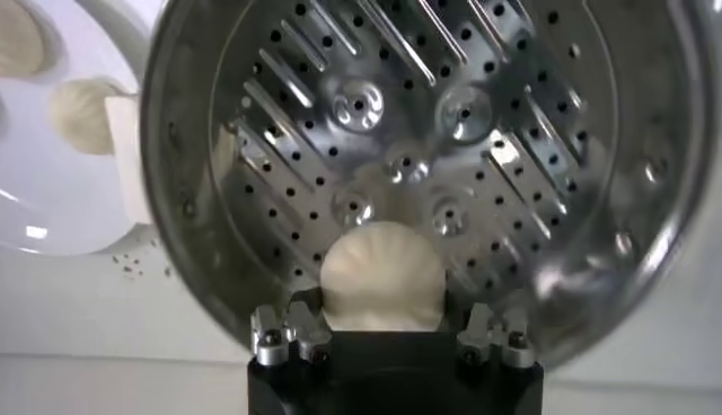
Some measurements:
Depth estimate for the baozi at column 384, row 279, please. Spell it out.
two hundred twenty-four millimetres
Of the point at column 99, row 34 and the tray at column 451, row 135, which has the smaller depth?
the tray at column 451, row 135
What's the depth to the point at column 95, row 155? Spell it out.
four hundred twenty millimetres
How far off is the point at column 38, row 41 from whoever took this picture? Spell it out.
three hundred sixty-six millimetres
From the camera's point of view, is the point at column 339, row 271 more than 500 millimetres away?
no
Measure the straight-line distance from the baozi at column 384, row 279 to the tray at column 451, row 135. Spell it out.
one hundred six millimetres
